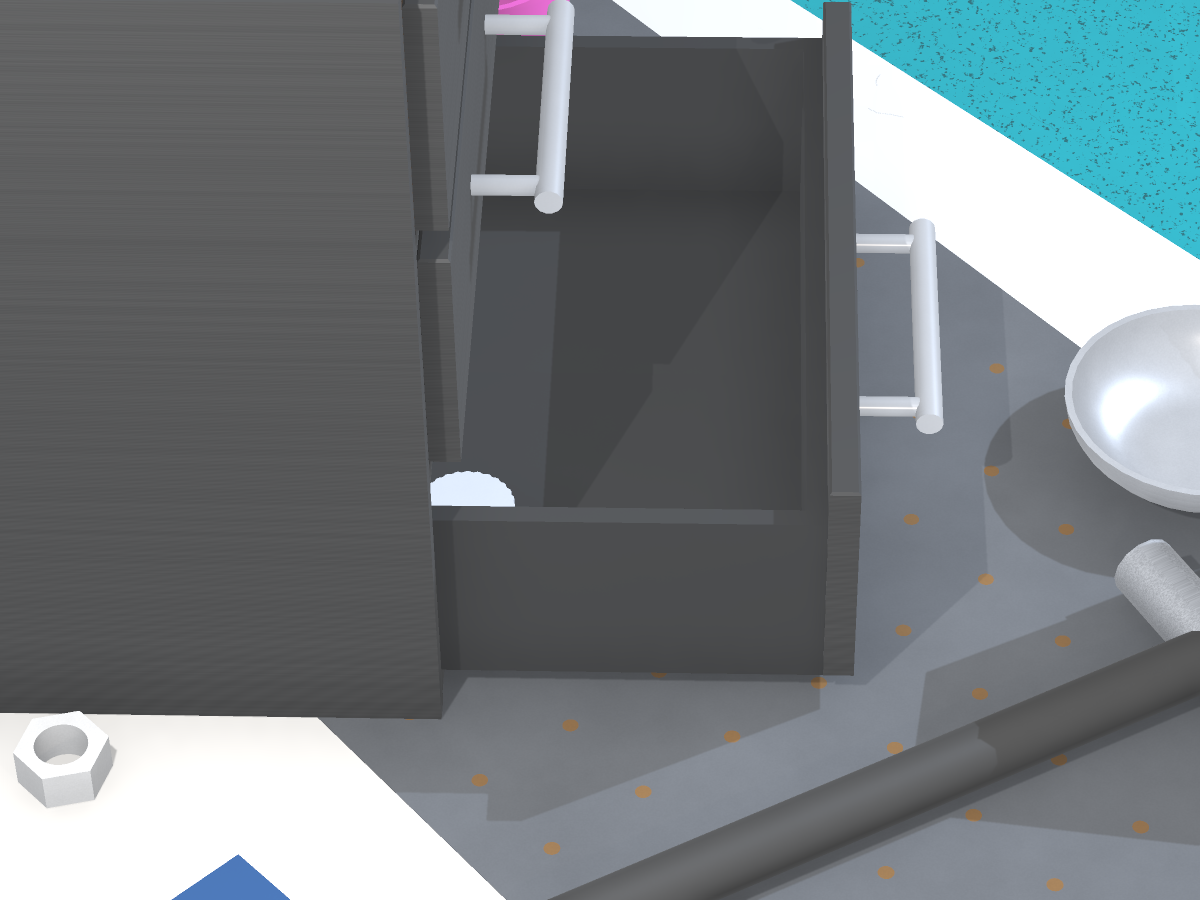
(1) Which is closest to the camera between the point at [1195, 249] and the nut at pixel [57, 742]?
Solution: The nut at pixel [57, 742] is closer to the camera.
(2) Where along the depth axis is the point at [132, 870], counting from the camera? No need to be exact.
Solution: About 152 cm.
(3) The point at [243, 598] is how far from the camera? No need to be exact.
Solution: About 153 cm.
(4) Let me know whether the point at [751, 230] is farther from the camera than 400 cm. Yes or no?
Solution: No
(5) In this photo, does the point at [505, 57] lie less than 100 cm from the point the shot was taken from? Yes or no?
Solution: No
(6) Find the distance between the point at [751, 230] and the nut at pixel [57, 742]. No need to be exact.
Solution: My estimate is 40 cm.
